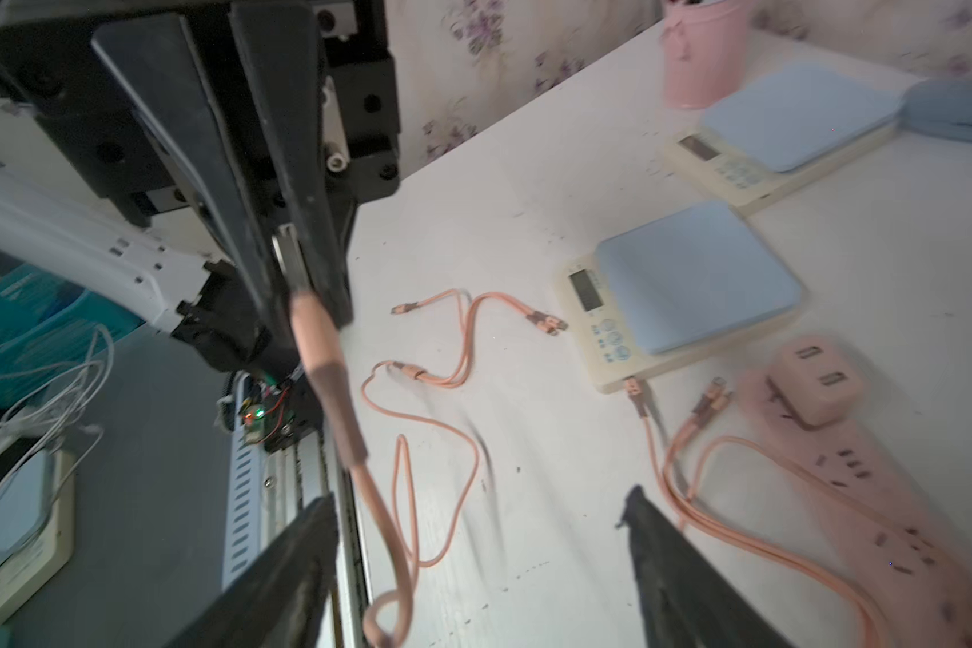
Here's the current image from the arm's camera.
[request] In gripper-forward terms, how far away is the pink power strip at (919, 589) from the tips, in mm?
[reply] The forward offset of the pink power strip at (919, 589) from the gripper's fingertips along the gripper's axis is 56 mm.
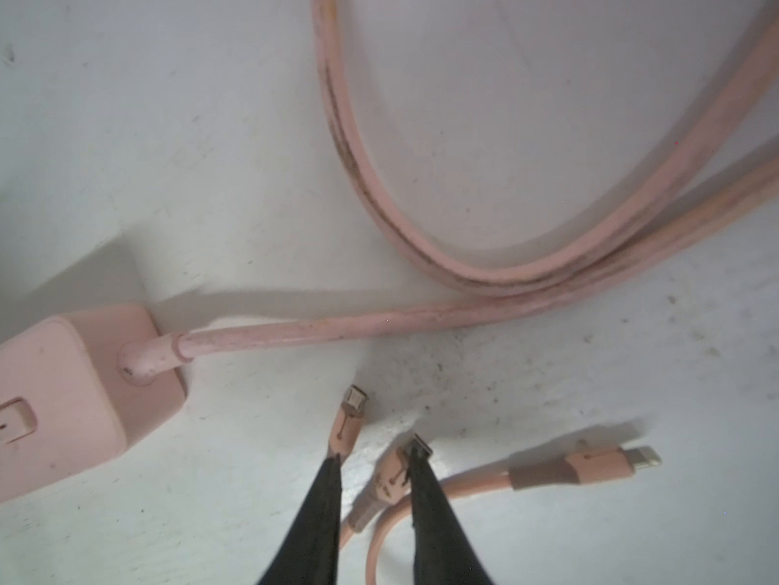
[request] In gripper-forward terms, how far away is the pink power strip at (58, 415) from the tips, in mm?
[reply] The forward offset of the pink power strip at (58, 415) from the gripper's fingertips along the gripper's axis is 11 mm.
